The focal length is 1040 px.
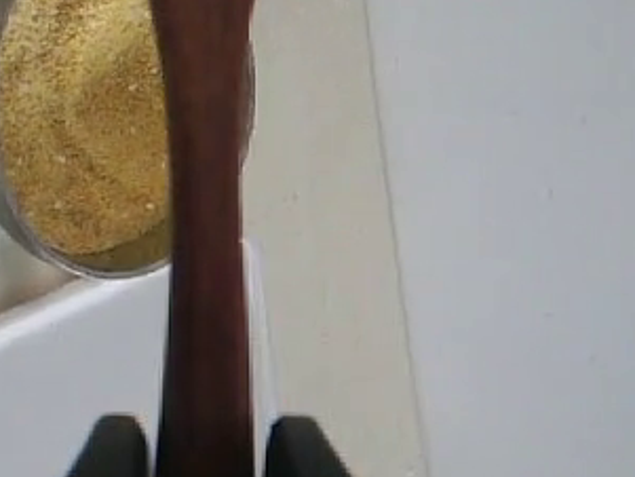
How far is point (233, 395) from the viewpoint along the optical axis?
10.4cm

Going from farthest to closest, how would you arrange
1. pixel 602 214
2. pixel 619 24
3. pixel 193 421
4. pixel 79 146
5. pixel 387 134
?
pixel 387 134
pixel 602 214
pixel 619 24
pixel 79 146
pixel 193 421

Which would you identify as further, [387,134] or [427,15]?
[387,134]

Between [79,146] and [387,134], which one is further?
[387,134]

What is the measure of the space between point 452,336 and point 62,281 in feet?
0.980

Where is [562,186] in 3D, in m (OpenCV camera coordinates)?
(0.131, -0.028, 0.582)

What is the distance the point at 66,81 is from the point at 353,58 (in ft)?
0.815

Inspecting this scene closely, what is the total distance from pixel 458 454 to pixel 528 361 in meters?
0.104

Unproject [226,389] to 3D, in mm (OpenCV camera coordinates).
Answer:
(-9, 15, 103)

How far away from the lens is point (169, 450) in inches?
4.04

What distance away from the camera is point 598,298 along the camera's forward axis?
0.596 m

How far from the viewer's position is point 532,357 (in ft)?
2.104

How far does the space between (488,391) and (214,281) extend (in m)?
0.591

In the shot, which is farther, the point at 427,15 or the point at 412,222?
the point at 412,222

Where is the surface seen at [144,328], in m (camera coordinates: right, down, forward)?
(-0.084, 0.044, 0.501)

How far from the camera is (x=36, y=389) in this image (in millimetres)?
453

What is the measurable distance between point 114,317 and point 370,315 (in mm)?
217

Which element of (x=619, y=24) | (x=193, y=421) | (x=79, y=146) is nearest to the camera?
(x=193, y=421)

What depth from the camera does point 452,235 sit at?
64.2cm

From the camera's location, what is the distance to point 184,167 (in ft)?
0.347

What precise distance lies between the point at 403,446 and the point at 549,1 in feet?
1.042

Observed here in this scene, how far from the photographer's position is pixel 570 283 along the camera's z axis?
603 millimetres

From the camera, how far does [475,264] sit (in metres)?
0.641
